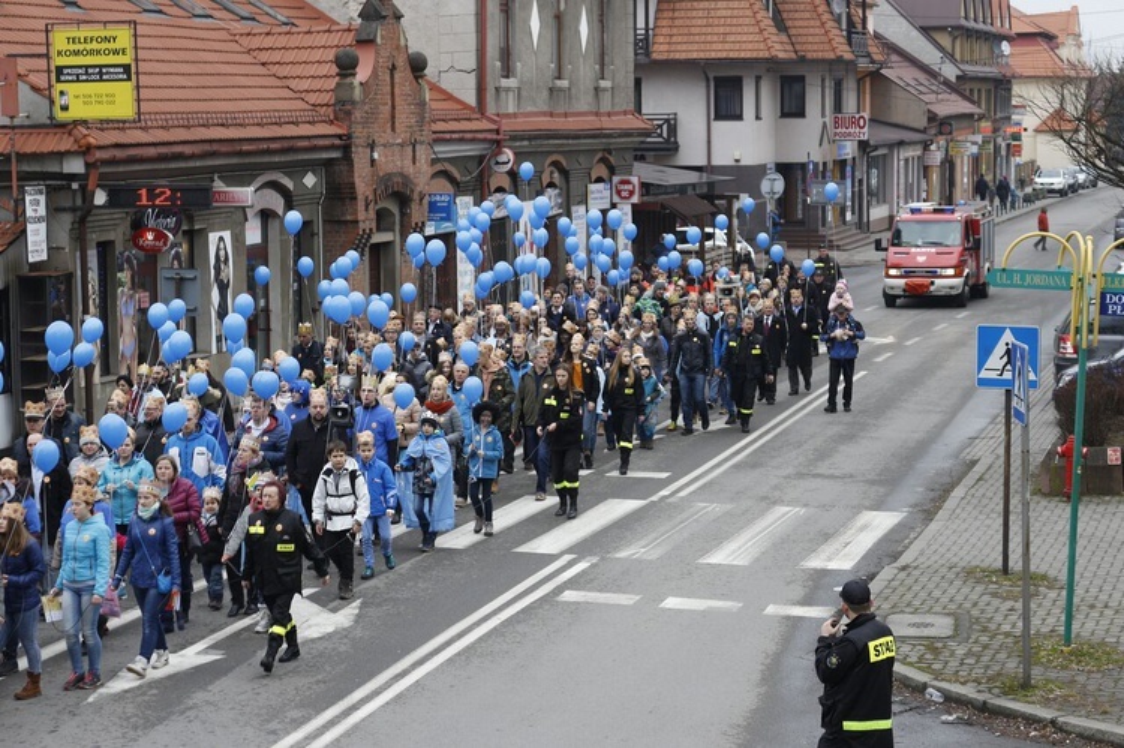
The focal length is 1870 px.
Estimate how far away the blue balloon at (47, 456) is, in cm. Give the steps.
Edge pixels: (46, 438), (46, 473)
Physical size ≈ 29.3 cm
Size in pixels = 473 - 438 = 35 px
Distance from the camera = focal length × physical size / size in pixels = 1870 × 29.3 / 35 = 1565.5 cm
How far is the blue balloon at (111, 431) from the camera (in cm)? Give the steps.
Edge pixels: (112, 413), (112, 450)
Physical size ≈ 31.1 cm
Size in pixels = 450 - 413 = 37 px
Distance from the camera = focal length × physical size / size in pixels = 1870 × 31.1 / 37 = 1571.8 cm
